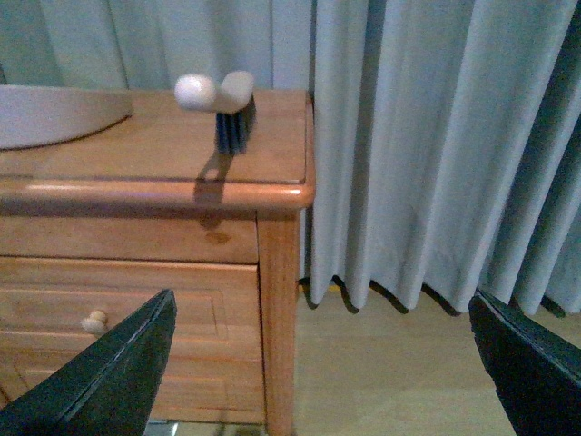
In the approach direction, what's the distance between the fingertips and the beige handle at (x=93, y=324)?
8.4 in.

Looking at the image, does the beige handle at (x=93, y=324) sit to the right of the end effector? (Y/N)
N.

